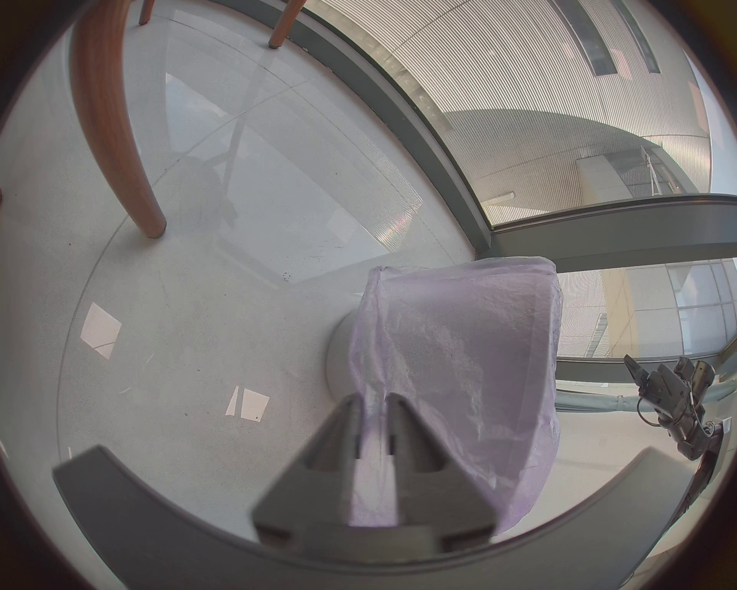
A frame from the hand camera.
1. Which is further into the scene, pixel 367,112 or pixel 266,395?
My answer is pixel 367,112.
2. Work out how far pixel 230,213 is from pixel 367,112. Give it in centimeters. Roughly is fine.
Somewhere around 37 centimetres.
3. camera to pixel 230,213 distance pls
Give it in centimeters. Roughly is fine.
About 19 centimetres from the camera.
4. Depth to pixel 199,368, please. Give it in centimeters. Roughly is fine.
I'd say 16 centimetres.
5. Give me the range from the camera to pixel 253,279. Give it in centimeters. Roughly is fine.
I'd say 21 centimetres.
